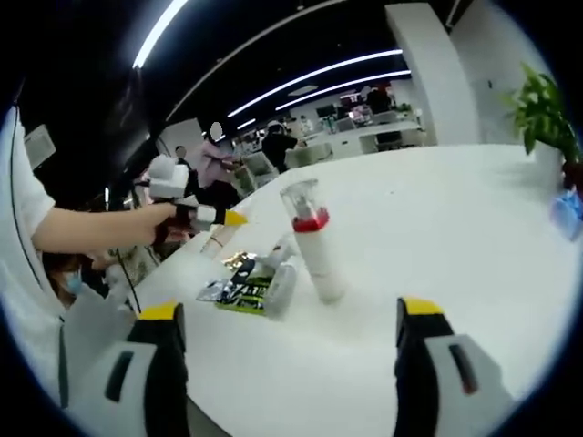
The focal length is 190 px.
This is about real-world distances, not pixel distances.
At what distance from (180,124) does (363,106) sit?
15.859 ft

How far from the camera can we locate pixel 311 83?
15.273 ft

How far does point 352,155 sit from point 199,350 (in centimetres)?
239.7

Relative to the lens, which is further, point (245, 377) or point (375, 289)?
point (375, 289)

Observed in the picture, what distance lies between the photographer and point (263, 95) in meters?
4.408

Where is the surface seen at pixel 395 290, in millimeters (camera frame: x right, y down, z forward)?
(144, 100, 217)

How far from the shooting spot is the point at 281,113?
5075 mm

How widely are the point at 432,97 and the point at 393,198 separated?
92.87 inches

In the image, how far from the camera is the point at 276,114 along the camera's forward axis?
5069mm

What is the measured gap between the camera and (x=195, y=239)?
68.1 centimetres

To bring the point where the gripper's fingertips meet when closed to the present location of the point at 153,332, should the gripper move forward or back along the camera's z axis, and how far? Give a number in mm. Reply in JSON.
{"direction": "back", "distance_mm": 67}

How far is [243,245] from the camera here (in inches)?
19.91

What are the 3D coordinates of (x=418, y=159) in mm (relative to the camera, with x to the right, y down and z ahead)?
(542, -244, 644)

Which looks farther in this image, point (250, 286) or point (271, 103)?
point (271, 103)

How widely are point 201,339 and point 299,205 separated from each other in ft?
0.871

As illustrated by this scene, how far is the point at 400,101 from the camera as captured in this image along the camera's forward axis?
401.0cm

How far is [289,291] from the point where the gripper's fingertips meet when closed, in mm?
179

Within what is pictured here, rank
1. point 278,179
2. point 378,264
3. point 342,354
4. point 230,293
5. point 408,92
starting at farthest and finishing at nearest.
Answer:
1. point 408,92
2. point 278,179
3. point 230,293
4. point 378,264
5. point 342,354

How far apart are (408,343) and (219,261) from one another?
1.556 feet

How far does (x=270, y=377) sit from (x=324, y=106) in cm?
581.7

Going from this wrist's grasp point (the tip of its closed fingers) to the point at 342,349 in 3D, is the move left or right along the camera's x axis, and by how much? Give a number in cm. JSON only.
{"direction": "right", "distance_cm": 4.9}

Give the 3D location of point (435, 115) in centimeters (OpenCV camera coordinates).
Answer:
(185.4, -130.2, 161.8)

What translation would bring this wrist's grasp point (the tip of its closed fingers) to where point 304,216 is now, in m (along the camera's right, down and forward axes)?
(0.005, -0.057, 0.080)

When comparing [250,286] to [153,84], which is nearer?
[250,286]

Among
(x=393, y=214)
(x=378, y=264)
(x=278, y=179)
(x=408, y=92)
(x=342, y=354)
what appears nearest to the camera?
(x=342, y=354)

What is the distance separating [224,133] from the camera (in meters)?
4.835

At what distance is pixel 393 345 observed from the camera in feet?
0.496
